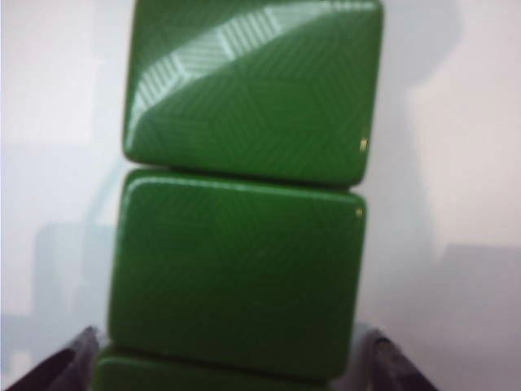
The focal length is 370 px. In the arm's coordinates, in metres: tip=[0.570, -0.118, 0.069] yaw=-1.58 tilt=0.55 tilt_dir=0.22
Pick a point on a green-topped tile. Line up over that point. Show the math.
Green-topped tile: at (254, 89)
Spot straight below the gripper: (242, 327)
Gap right in the image ≈ 0.010 m
Gap up in the image ≈ 0.055 m
Image right, in the arm's axes = (cos(yaw), sin(yaw)) = (cos(-1.58), sin(-1.58)) = (-0.009, -1.000)
Image up, in the arm's axes = (-sin(yaw), cos(yaw)) = (1.000, -0.009)
Move = gap right * image right + gap up * image up = 0.010 * (-0.009, -1.000) + 0.055 * (1.000, -0.009) = (0.055, -0.010) m
Target = tip + move = (0.570, -0.118) + (0.055, -0.010) = (0.625, -0.128) m
Distance to move = sqrt(0.055^2 + (-0.010)^2) = 0.056 m
Lined up before the move (within 0.02 m)? 0.056 >= 0.02, so no
